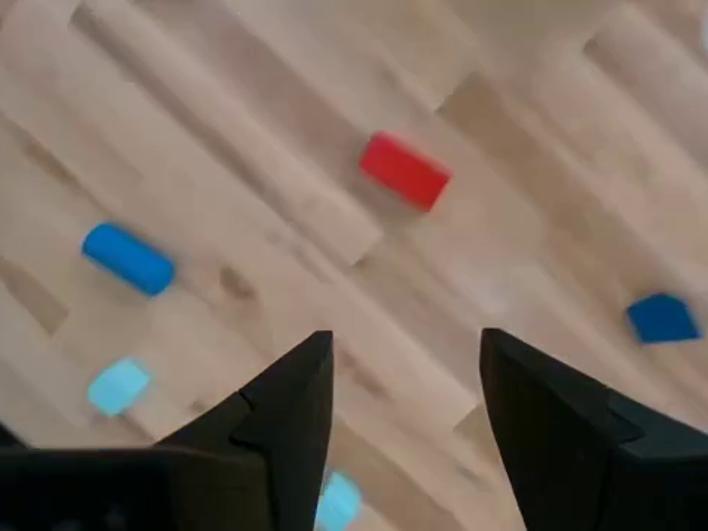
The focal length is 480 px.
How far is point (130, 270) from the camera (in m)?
0.357
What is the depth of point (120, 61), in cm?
35.2
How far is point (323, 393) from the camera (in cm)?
9.1
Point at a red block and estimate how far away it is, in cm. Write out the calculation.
Pixel: (403, 170)
Edges: (365, 148), (442, 195)
Apparent size = sqrt((442 - 365)^2 + (195 - 148)^2) = 90 px
Real size: about 6.3 cm
Depth = focal length * real size / apparent size = 480 * 6.3 / 90 = 33.6 cm
